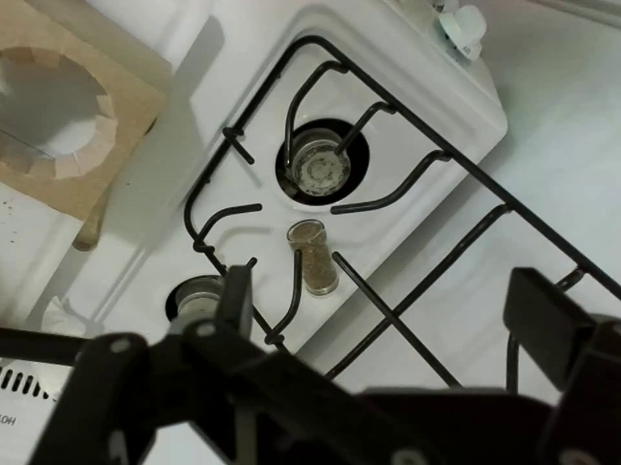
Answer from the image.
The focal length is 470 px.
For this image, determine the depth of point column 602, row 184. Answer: 44.1 centimeters
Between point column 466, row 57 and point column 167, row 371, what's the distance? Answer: 46.0 centimeters
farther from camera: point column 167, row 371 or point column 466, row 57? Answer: Point column 466, row 57
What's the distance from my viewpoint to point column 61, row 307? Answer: 49.8 centimeters
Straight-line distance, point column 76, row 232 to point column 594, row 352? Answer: 40.7 centimeters
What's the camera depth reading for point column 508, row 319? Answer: 16.2 centimeters
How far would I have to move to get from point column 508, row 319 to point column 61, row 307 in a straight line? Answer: 47.6 centimeters
